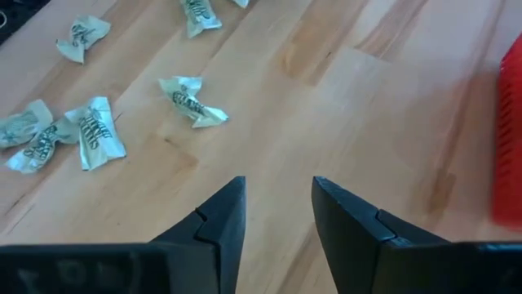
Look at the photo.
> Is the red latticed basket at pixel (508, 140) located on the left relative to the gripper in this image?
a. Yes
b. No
b.
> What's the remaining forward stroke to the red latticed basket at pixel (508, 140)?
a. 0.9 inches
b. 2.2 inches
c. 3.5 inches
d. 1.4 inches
b.
